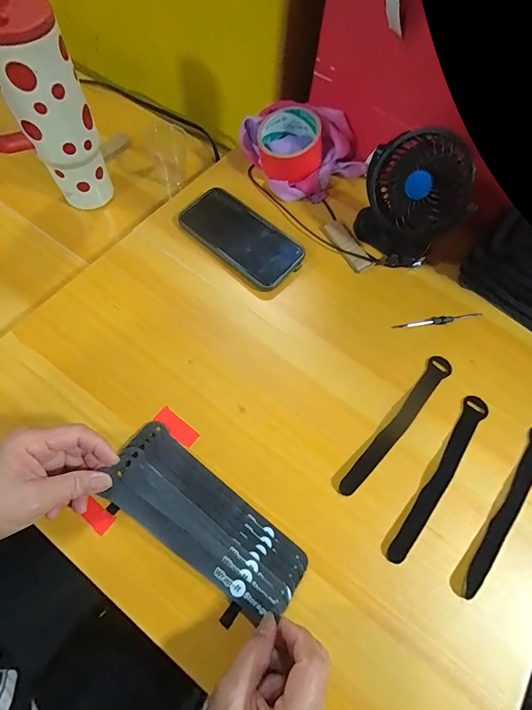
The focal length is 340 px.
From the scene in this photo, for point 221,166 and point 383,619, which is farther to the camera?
point 221,166

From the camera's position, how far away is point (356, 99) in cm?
47.5

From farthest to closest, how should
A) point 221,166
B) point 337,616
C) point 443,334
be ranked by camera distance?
point 221,166, point 443,334, point 337,616

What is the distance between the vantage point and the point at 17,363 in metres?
0.364

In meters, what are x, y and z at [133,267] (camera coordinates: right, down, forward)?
(-0.164, -0.108, 0.423)

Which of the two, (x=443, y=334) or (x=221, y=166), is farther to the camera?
(x=221, y=166)

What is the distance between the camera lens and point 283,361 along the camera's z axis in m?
0.391

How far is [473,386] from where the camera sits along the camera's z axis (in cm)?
39.4

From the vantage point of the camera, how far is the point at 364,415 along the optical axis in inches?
14.53

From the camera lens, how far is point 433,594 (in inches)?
12.14

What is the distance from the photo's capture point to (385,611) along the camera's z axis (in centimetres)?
29.9

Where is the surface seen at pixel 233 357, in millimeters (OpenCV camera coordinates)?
(-37, 3, 389)

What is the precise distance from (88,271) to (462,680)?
558 millimetres

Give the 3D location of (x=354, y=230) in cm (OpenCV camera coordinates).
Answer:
(12.3, -17.3, 47.6)

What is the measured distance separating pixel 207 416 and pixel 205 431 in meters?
0.016

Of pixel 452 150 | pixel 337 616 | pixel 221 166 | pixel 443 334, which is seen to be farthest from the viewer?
pixel 221 166

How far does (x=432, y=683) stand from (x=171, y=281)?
0.464 m

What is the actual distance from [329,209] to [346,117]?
14.5cm

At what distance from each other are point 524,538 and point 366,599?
6.62 inches

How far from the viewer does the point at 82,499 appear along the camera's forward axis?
0.995 feet

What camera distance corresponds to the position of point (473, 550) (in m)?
0.324

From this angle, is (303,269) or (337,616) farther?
(303,269)

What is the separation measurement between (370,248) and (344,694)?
1.524 feet
